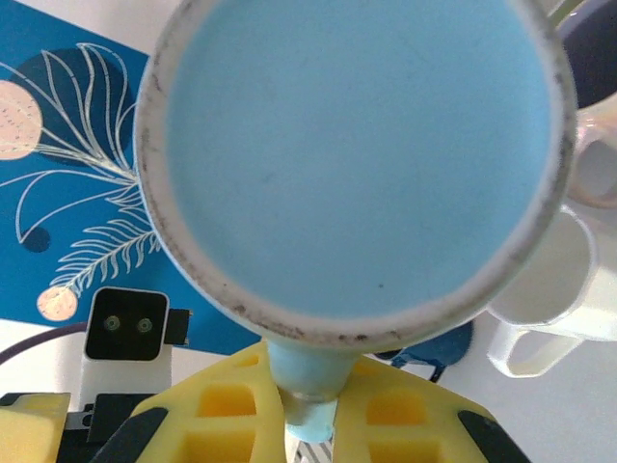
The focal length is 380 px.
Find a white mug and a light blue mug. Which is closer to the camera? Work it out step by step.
White mug: pixel (562, 296), depth ~ 23.1 cm
Light blue mug: pixel (354, 163), depth ~ 5.3 cm
Depths: 5.3 < 23.1
Closer: light blue mug
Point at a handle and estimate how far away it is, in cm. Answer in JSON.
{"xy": [508, 335], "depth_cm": 25.2}
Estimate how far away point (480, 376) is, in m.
0.380
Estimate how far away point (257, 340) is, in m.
0.630
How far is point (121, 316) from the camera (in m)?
0.223
